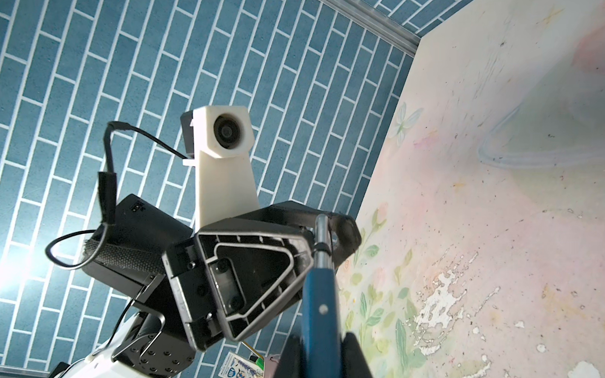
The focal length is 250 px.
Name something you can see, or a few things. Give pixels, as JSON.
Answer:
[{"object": "steel shackle", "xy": [321, 238]}]

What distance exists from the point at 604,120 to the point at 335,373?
331mm

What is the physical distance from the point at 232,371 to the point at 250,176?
1.906ft

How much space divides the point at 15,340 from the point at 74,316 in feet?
0.40

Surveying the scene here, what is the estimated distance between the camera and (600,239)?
195 mm

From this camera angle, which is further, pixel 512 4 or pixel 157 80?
pixel 157 80

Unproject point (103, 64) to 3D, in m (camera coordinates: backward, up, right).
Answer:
(-0.569, 0.240, -0.408)

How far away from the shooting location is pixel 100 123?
1.898 ft

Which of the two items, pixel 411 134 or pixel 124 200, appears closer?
pixel 124 200

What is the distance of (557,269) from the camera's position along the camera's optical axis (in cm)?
21.6

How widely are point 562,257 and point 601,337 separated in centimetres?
6.3

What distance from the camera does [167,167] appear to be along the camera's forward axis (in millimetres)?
609

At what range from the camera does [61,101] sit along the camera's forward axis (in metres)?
0.56

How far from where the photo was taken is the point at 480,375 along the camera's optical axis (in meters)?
0.25

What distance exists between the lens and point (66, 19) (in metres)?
0.55

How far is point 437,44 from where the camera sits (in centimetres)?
54.7

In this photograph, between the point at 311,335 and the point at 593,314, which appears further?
the point at 593,314

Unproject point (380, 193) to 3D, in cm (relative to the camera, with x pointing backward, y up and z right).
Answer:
(-57.0, -1.2, 17.8)
